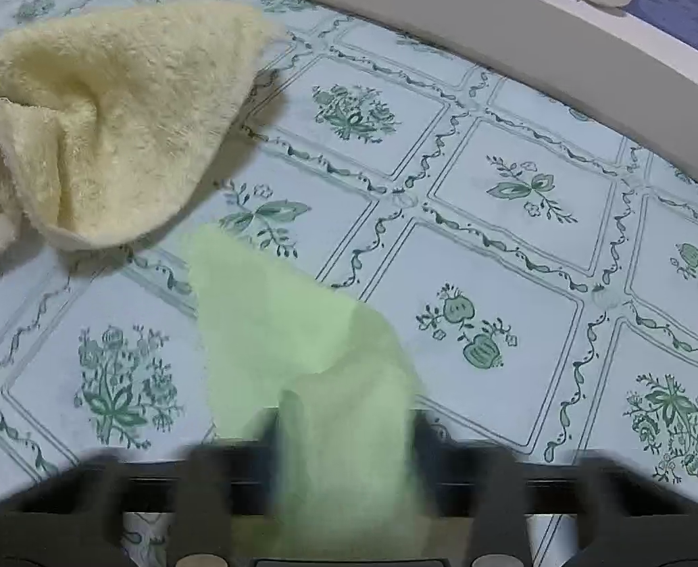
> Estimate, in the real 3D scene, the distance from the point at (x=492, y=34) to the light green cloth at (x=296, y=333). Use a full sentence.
The distance from the point at (x=492, y=34) to the light green cloth at (x=296, y=333) is 0.222 metres.
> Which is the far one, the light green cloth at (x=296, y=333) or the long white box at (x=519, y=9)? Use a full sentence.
When the light green cloth at (x=296, y=333) and the long white box at (x=519, y=9) are compared by camera distance, the farther is the long white box.
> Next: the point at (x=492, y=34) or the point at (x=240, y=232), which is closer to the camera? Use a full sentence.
Between the point at (x=492, y=34) and the point at (x=240, y=232), the one closer to the camera is the point at (x=240, y=232).
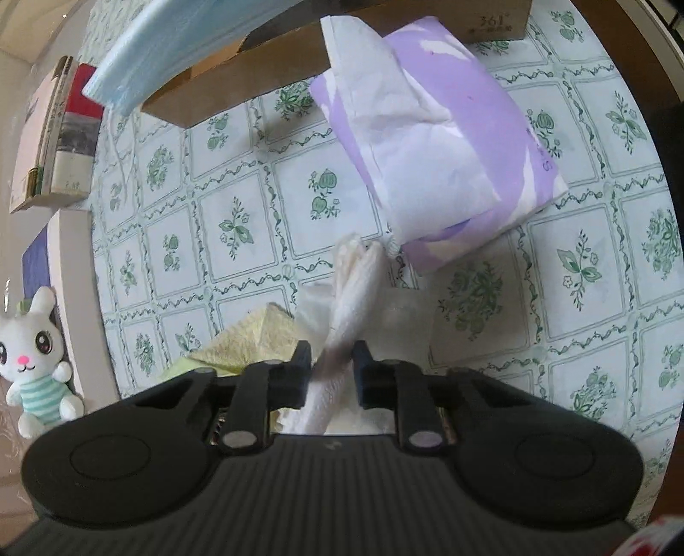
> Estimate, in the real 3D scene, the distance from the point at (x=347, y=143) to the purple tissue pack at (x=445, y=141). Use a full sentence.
The distance from the point at (x=347, y=143) to the purple tissue pack at (x=445, y=141) is 0.052 metres.
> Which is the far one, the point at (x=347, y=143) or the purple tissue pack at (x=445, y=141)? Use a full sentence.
When the point at (x=347, y=143) and the purple tissue pack at (x=445, y=141) are compared by camera distance, the farther is the point at (x=347, y=143).
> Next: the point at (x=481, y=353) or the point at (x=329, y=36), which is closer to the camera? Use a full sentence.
Between the point at (x=481, y=353) and the point at (x=329, y=36), the one closer to the camera is the point at (x=329, y=36).
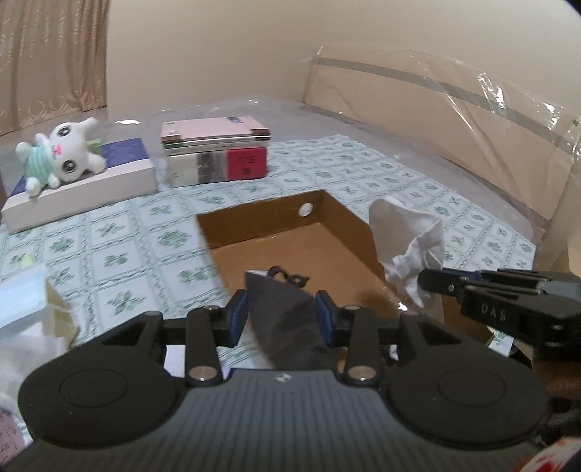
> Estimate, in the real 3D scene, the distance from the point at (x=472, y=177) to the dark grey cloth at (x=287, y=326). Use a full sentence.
The distance from the point at (x=472, y=177) to the dark grey cloth at (x=287, y=326) is 1.040 metres.
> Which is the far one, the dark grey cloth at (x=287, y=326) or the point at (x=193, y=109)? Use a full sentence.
When the dark grey cloth at (x=287, y=326) and the point at (x=193, y=109) are compared by camera distance, the farther is the point at (x=193, y=109).
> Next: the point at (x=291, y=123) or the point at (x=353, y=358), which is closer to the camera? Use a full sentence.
Between the point at (x=291, y=123) and the point at (x=353, y=358), the one closer to the camera is the point at (x=353, y=358).
